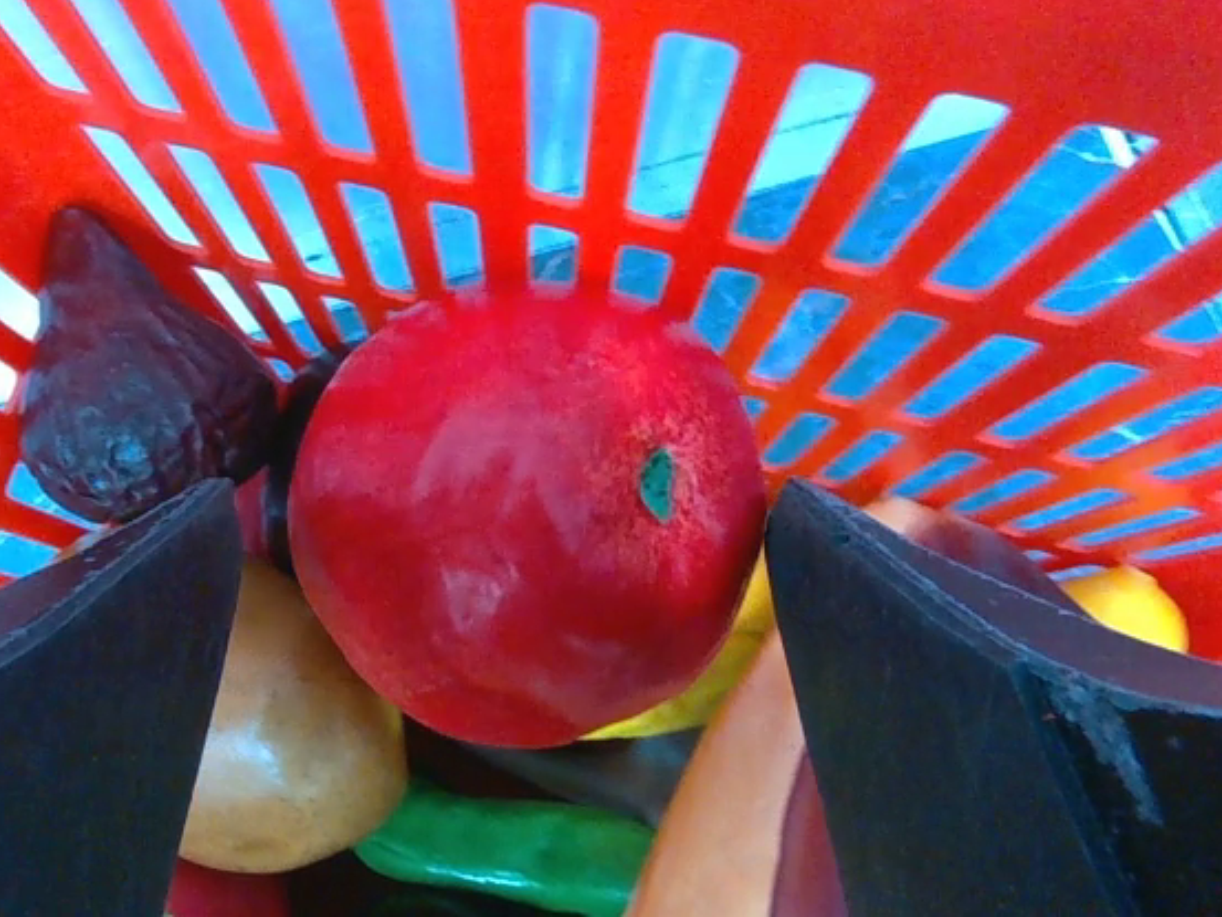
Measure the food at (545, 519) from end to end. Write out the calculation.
Real size ≈ 7.1 cm
Opposite edges: (290, 519), (761, 519)
Size in pixels = 761 − 290 = 471 px
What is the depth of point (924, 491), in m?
0.217
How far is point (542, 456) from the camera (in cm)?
12.7
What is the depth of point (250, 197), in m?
0.171
